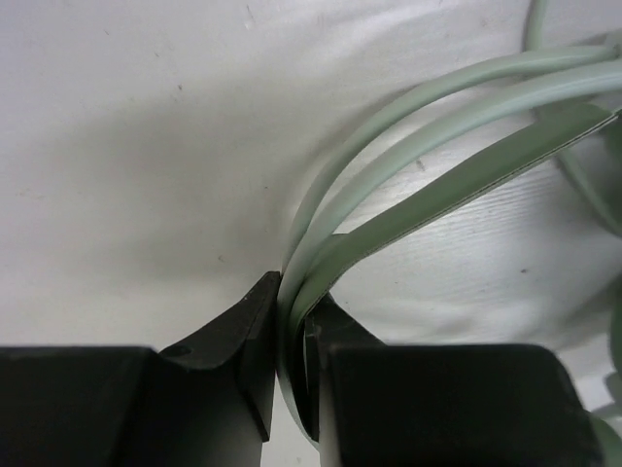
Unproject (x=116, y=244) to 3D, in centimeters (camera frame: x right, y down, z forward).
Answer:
(-8.3, 0.2, 15.9)

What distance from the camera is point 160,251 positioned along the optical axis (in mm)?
161

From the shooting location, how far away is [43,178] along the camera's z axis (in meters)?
0.15

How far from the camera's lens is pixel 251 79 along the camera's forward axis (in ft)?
0.44

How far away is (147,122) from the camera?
5.45 inches

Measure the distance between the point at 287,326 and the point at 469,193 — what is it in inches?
2.44

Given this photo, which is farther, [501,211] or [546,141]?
[501,211]

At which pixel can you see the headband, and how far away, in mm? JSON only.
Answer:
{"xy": [408, 185], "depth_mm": 152}

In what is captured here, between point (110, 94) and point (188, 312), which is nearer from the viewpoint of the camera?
point (110, 94)

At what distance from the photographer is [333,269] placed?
0.345ft

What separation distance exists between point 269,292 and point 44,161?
0.10 metres

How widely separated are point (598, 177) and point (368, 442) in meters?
0.17

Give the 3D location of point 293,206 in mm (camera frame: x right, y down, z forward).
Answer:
(-8, -13, 155)

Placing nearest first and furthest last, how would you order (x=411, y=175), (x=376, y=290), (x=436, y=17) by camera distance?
(x=436, y=17) < (x=411, y=175) < (x=376, y=290)

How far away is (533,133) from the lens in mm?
100

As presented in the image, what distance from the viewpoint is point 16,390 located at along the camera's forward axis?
3.3 centimetres

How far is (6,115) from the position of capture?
136 millimetres

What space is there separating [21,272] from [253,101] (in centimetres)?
12.6
